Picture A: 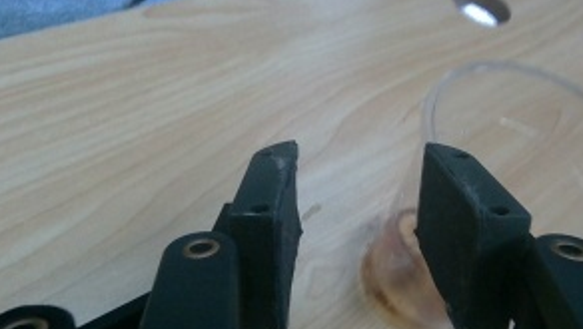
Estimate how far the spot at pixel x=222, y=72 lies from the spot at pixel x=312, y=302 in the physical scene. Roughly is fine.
It comes to 13 cm.
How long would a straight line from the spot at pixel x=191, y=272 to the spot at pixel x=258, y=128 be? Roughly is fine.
Somewhere around 16 cm.
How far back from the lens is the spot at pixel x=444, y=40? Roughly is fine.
Around 29 cm.
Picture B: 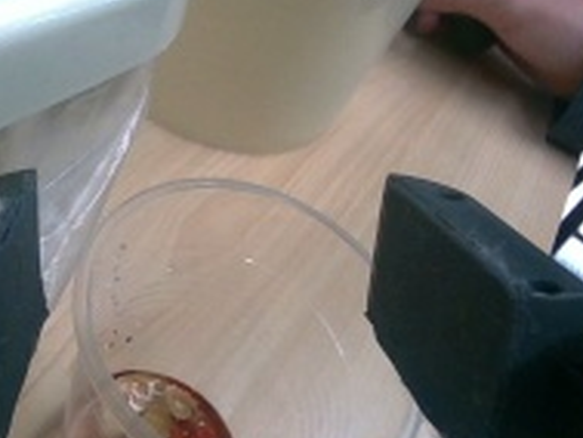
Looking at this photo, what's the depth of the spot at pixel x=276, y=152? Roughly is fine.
I'd say 31 cm.
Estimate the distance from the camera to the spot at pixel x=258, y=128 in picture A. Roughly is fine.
Maybe 22 cm.
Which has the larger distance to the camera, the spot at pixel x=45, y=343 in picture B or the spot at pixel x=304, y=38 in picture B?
That's the spot at pixel x=304, y=38 in picture B.
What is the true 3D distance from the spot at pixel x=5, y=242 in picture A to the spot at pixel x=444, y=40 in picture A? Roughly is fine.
27 cm
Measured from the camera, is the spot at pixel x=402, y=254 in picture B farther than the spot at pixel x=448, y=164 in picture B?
No.
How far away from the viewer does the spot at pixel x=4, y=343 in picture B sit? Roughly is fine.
Roughly 8 cm.
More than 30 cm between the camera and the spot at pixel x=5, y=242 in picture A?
No.
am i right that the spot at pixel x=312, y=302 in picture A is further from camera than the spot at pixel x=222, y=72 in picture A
No.
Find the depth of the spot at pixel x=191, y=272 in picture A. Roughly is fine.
I'd say 7 cm.
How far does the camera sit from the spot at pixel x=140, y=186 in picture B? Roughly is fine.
About 27 cm from the camera.
